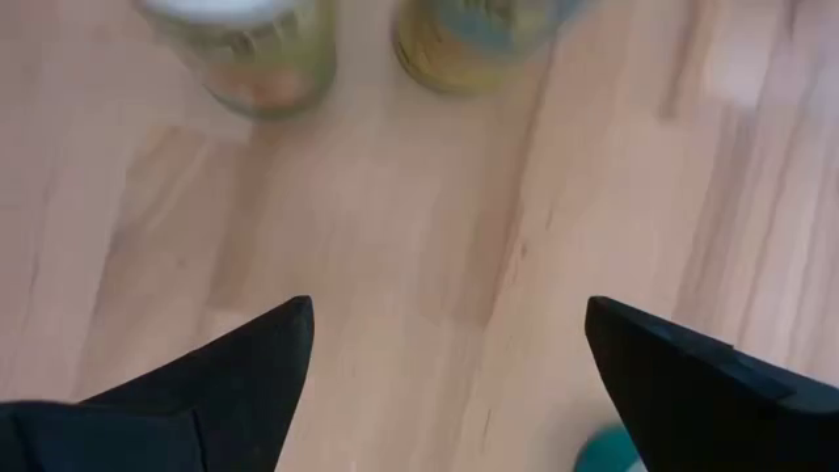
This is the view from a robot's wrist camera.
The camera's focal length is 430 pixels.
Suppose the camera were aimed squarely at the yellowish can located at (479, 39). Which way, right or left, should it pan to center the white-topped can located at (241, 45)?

left

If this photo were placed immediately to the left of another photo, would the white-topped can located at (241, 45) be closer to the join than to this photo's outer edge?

no

